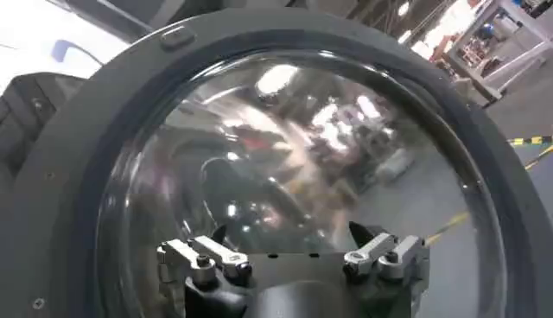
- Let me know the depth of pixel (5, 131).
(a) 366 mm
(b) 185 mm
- (a)
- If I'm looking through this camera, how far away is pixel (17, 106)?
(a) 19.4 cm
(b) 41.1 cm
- (b)
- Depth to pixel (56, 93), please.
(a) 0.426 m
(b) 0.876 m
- (a)
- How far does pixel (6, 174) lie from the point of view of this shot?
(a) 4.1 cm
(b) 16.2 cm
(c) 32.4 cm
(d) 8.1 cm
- (c)
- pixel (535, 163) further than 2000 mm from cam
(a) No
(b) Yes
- (a)
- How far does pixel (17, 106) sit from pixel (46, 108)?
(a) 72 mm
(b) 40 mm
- (b)
